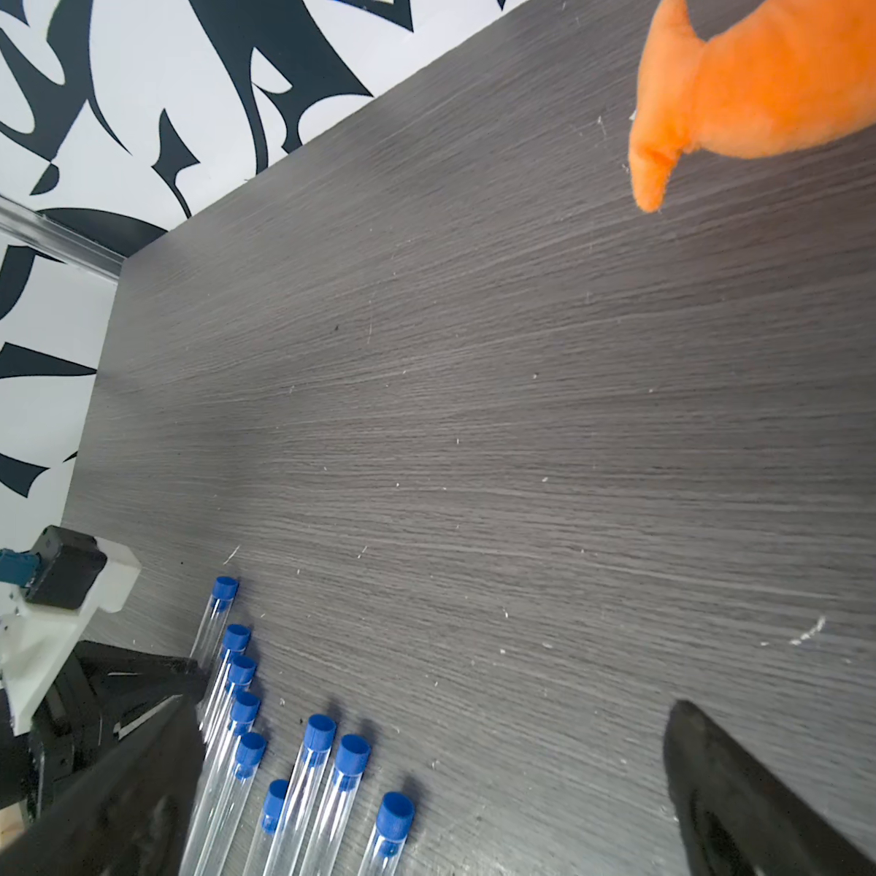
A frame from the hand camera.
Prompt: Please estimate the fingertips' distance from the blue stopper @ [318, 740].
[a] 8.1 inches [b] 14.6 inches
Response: a

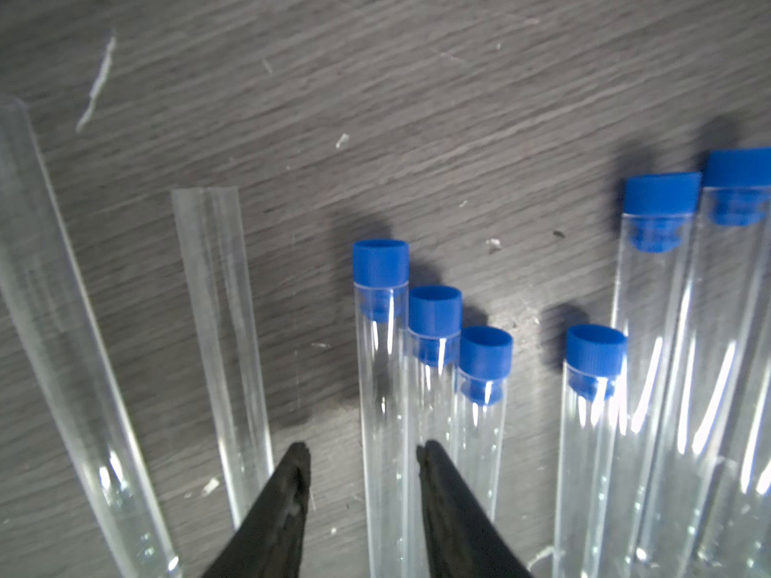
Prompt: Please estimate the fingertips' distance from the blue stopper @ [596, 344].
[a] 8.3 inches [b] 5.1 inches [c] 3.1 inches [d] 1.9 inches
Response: c

